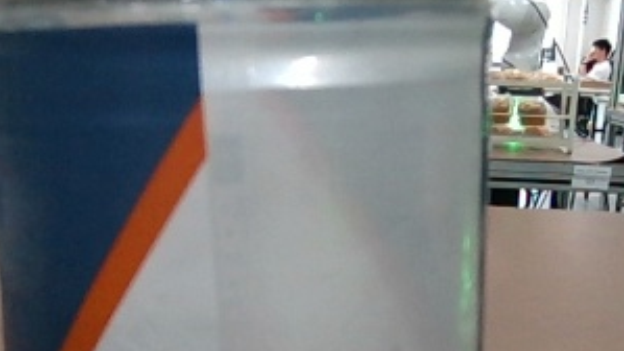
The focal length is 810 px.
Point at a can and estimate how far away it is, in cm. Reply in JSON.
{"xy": [232, 143], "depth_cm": 8.4}
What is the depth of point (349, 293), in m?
0.090
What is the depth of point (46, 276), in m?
0.092
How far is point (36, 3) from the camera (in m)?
0.084
